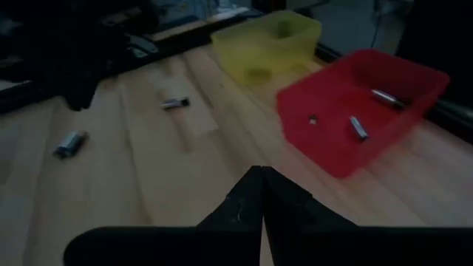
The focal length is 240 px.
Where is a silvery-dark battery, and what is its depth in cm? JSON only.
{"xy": [66, 151], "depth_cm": 36.6}
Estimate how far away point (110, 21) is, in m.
0.253
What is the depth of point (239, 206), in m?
0.067
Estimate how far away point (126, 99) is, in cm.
46.6
